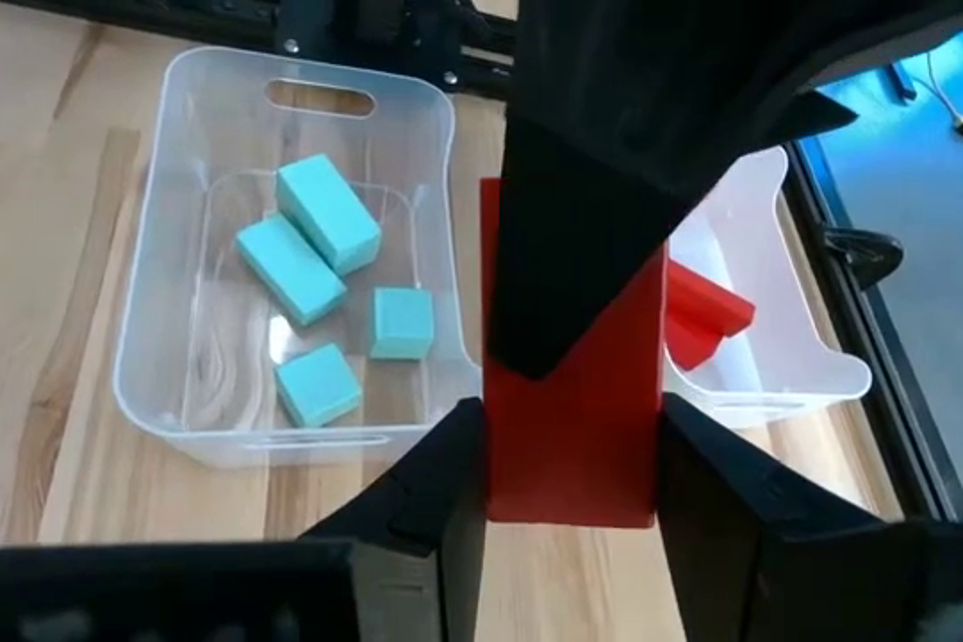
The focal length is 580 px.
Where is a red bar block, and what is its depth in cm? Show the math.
Position in the image: (573, 421)
Endpoints: (483, 383), (660, 389)
Size in pixels = √((660 − 483)² + (389 − 383)²) = 177 px
Actual size ≈ 2.9 cm
Depth = focal length × actual size ÷ size in pixels = 580 × 2.9 ÷ 177 = 9.5 cm
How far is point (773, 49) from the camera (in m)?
0.064
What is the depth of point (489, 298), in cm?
9.1
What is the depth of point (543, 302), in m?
0.086
